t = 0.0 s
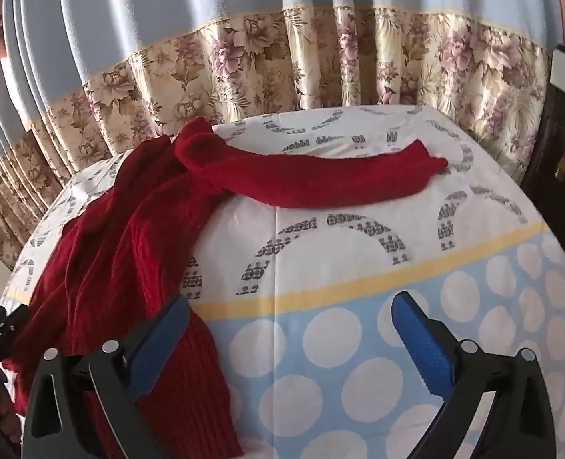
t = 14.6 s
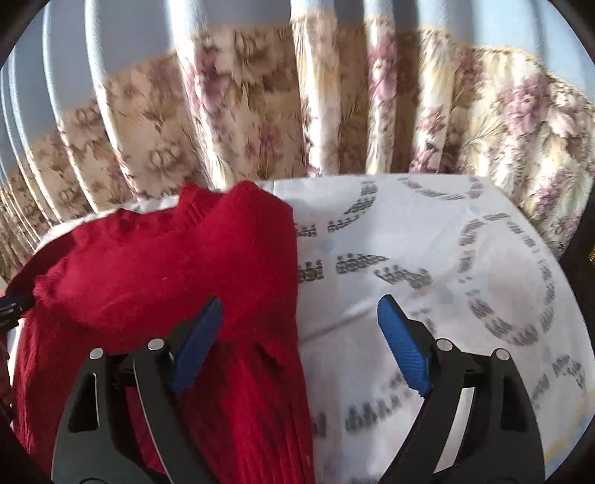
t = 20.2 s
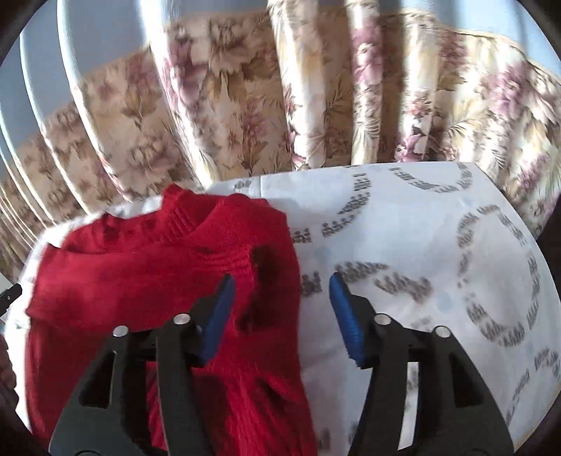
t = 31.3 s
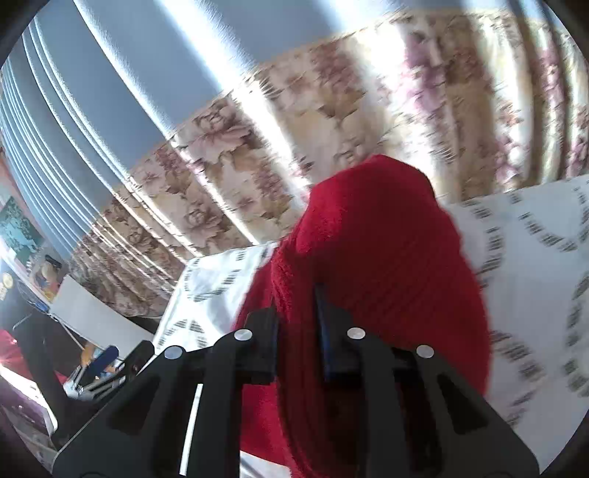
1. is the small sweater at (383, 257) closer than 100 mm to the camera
No.
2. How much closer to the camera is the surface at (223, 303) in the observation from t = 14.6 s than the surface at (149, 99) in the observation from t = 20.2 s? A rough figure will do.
194 mm.
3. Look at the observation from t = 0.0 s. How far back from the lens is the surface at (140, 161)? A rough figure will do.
335 mm.
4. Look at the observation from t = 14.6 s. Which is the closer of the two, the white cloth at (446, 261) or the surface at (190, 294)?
The surface at (190, 294).
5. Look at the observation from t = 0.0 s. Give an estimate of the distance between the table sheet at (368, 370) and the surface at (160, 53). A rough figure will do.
774 mm.
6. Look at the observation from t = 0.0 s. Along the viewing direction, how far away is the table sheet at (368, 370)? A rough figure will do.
157 mm.
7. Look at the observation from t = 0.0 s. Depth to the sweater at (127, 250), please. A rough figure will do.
248 mm.
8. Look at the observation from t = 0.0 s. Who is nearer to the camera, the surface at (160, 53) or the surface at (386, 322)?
The surface at (386, 322).
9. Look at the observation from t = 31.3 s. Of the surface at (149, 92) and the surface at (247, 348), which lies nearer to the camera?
The surface at (247, 348).
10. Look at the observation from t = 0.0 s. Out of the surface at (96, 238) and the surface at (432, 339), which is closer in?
The surface at (432, 339).
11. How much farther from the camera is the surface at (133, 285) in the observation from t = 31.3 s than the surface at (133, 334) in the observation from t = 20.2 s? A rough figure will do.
1227 mm.
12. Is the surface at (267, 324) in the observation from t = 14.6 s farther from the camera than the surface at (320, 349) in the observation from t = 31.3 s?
Yes.
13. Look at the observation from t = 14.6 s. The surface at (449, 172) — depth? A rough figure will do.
448 mm.
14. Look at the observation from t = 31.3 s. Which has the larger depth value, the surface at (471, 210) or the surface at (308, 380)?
The surface at (471, 210).
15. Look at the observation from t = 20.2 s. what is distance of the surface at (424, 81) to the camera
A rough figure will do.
248 mm.
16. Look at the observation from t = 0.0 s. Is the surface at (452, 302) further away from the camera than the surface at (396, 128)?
No.
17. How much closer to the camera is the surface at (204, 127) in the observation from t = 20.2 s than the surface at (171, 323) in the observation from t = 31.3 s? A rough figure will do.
58 mm.
